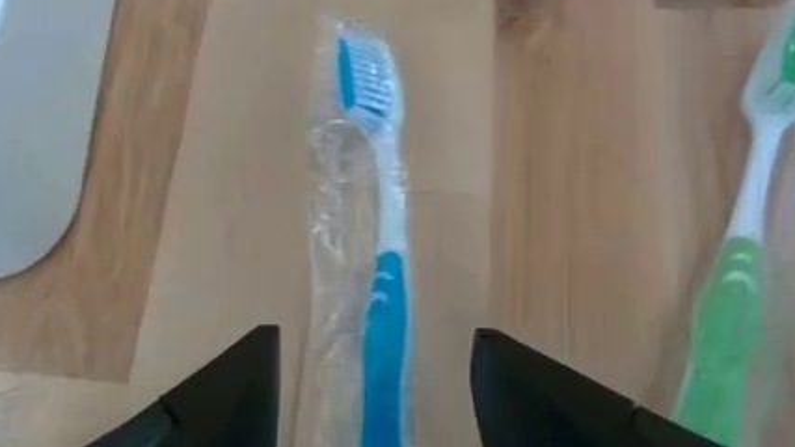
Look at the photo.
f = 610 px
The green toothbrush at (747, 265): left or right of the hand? right
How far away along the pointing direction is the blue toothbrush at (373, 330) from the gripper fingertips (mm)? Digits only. 34
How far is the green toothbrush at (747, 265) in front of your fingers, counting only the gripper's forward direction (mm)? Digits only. 32
